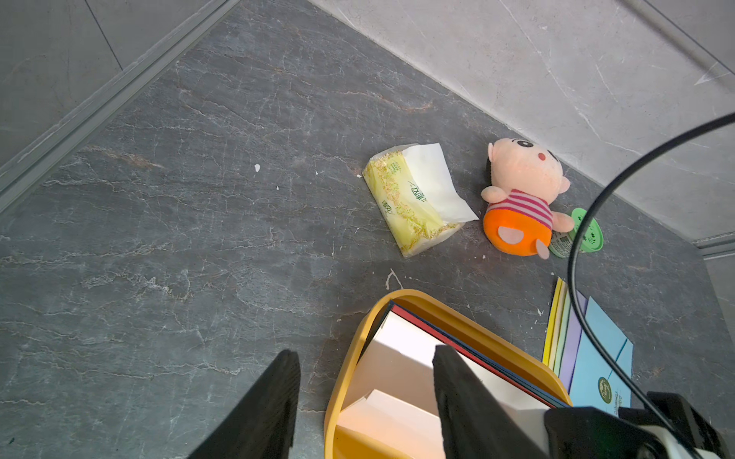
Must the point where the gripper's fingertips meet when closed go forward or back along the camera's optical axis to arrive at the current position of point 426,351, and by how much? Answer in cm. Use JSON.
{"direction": "forward", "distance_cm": 12.5}

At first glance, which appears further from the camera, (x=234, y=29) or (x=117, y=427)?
(x=234, y=29)

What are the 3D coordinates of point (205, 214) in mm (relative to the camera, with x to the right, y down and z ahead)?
(-172, -5, 275)

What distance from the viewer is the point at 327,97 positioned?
1.290 ft

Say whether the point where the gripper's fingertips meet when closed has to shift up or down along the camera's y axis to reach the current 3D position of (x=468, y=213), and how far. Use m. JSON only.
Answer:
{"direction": "up", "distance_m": 0.058}

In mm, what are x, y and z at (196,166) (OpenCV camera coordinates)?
(-192, -56, 290)

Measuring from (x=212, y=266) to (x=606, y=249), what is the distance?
2.166ft

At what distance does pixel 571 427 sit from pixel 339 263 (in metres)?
0.232

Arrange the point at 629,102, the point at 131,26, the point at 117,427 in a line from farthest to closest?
the point at 629,102 > the point at 131,26 > the point at 117,427

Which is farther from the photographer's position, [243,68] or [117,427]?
[243,68]

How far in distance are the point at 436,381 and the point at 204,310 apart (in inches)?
9.29

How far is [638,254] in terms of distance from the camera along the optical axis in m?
0.524

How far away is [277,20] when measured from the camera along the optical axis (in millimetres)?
419

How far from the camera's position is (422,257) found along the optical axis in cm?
34.7

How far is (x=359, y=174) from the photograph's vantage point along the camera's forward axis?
0.361 metres

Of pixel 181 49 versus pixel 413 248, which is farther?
pixel 181 49

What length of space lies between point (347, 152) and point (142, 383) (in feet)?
1.016

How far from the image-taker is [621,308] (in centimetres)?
44.6

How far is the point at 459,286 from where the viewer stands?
13.76 inches

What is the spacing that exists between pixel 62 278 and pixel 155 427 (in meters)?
0.142

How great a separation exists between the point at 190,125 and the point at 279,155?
0.104 metres

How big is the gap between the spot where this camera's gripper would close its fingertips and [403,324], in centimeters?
13.1

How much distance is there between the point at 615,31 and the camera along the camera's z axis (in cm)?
39.5

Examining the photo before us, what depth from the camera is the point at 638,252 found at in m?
0.527

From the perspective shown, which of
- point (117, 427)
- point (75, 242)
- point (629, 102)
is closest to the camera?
point (117, 427)

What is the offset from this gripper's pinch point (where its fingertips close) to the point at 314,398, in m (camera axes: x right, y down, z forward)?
(-0.050, 0.111, 0.153)

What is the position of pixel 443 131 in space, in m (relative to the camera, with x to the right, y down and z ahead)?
(0.135, -0.145, 0.453)
